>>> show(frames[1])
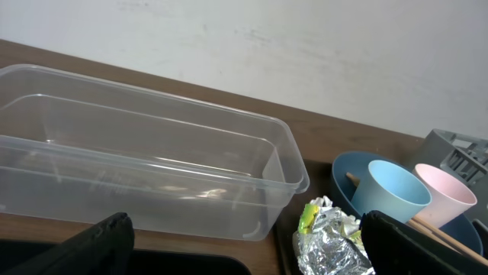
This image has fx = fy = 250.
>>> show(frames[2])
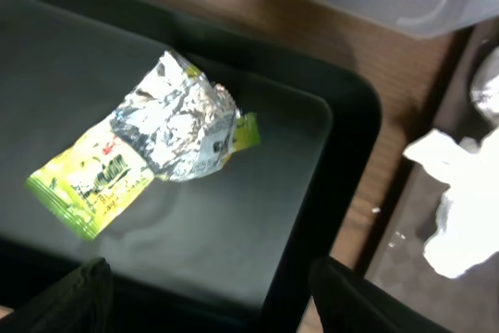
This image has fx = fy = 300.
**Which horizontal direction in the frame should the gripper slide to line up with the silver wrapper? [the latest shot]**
left

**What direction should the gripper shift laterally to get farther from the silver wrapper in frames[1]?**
left

